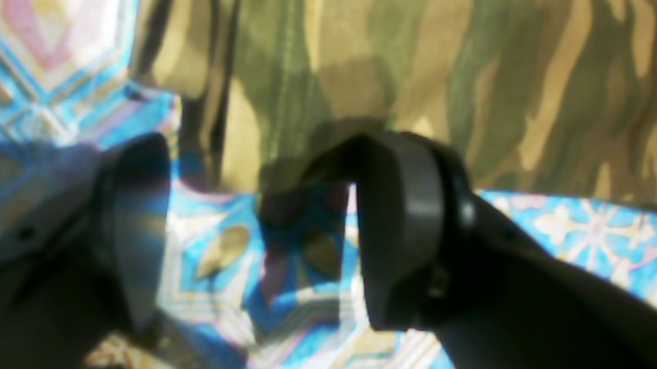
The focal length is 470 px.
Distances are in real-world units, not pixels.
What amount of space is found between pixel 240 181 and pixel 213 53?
32mm

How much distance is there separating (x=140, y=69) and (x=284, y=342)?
84mm

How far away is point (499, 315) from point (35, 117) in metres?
0.104

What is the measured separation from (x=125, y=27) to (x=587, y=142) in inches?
6.00

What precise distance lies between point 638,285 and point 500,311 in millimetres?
154

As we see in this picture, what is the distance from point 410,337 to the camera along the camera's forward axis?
15.3 cm

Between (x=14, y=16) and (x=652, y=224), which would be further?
(x=652, y=224)

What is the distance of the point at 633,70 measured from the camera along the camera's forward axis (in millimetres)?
170

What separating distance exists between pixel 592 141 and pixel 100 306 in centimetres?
16.4

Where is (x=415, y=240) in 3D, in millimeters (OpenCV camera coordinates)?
(15, 10, 83)

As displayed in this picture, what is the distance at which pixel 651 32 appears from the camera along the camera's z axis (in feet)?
0.564

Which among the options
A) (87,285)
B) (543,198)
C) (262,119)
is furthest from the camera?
(543,198)

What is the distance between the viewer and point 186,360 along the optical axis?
122 millimetres

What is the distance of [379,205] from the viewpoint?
3.76 inches

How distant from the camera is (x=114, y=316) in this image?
89 mm

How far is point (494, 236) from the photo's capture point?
0.082m

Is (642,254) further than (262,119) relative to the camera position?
Yes

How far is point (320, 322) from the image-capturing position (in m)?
0.138

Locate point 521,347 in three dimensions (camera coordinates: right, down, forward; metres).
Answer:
(0.029, 0.025, 0.074)

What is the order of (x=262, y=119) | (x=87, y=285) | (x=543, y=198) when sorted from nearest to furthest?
1. (x=87, y=285)
2. (x=262, y=119)
3. (x=543, y=198)

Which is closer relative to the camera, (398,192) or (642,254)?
(398,192)

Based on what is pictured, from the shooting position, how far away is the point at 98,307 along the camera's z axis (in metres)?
0.086

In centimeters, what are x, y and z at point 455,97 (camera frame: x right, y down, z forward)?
(3.6, -2.5, 14.0)
